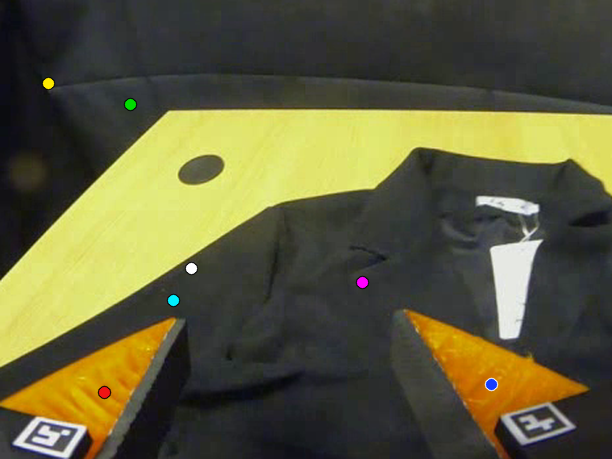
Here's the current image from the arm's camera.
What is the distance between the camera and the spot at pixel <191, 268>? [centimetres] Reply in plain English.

The spot at pixel <191, 268> is at a depth of 35 cm.

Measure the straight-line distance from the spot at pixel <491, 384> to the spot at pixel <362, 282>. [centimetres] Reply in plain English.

The Euclidean distance from the spot at pixel <491, 384> to the spot at pixel <362, 282> measures 22 cm.

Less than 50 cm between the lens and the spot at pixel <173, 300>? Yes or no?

Yes.

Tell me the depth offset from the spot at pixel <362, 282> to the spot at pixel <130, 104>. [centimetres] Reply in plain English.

The depth offset of the spot at pixel <130, 104> relative to the spot at pixel <362, 282> is 50 cm.

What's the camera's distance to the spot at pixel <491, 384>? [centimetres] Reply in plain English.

The distance between the camera and the spot at pixel <491, 384> comes out to 10 cm.

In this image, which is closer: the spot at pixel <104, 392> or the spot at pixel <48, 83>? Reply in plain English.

Looking at the spot at pixel <104, 392> and the spot at pixel <48, 83>, what sits nearer the lens is the spot at pixel <104, 392>.

